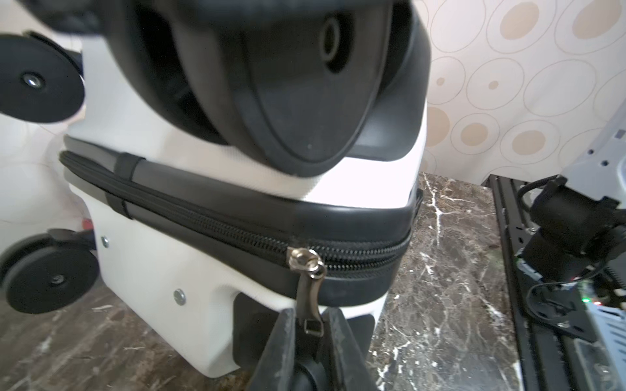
Query: from the fingertips, is the caster at x=51, y=253 under 15 in away
Result: yes
